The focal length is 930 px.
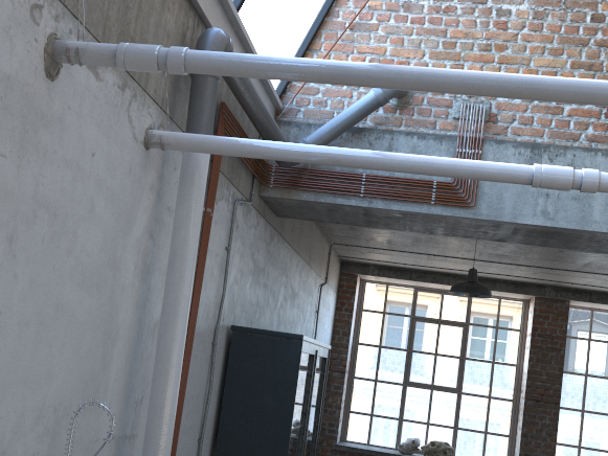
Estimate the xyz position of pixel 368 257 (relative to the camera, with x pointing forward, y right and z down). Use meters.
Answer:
(15.06, 1.03, 0.48)

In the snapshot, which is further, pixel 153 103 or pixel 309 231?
pixel 309 231

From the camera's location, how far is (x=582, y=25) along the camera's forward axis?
7.84 meters

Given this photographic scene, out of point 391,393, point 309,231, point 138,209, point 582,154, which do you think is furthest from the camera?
point 391,393

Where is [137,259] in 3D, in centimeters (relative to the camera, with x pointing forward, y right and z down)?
(474, -86, 16)

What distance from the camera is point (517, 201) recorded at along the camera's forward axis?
758 cm

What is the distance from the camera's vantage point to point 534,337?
1553 cm

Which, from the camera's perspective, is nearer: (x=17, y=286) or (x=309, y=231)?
(x=17, y=286)

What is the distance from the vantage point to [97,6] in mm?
3823

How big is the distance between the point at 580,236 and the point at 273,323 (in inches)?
125

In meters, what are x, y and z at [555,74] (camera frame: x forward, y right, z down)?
(7.81, 2.05, -1.26)

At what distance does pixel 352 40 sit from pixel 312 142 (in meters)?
1.09

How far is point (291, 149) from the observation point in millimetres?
4553

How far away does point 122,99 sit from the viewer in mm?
4256

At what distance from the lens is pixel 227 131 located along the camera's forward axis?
629 cm

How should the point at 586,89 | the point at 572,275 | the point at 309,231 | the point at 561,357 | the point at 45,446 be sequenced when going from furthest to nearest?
the point at 561,357, the point at 572,275, the point at 309,231, the point at 45,446, the point at 586,89

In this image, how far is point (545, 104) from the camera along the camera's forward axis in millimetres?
7777

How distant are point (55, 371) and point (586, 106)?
5.38m

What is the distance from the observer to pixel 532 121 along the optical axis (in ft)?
25.5

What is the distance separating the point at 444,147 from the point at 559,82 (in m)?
4.56

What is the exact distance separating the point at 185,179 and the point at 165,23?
2.67 ft

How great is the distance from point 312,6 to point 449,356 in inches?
386

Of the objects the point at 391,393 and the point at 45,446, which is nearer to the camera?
the point at 45,446
